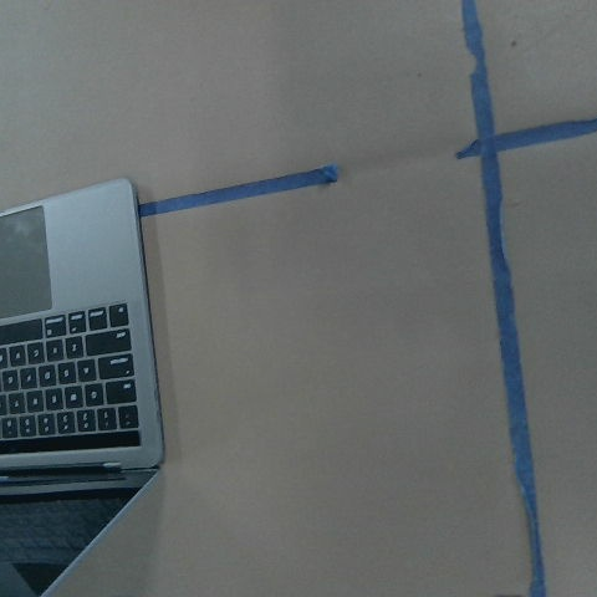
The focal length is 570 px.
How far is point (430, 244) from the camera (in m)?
0.348
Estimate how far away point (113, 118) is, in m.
0.447
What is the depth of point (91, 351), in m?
0.430
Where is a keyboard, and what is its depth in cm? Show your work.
Pixel: (42, 384)
Endpoints: (4, 324), (12, 452)
Apparent size = sqrt((12 - 4)^2 + (452 - 324)^2) = 128 px
True size ≈ 10.2 cm
Distance from the camera = focal length * true size / apparent size = 570 * 10.2 / 128 = 45.4 cm
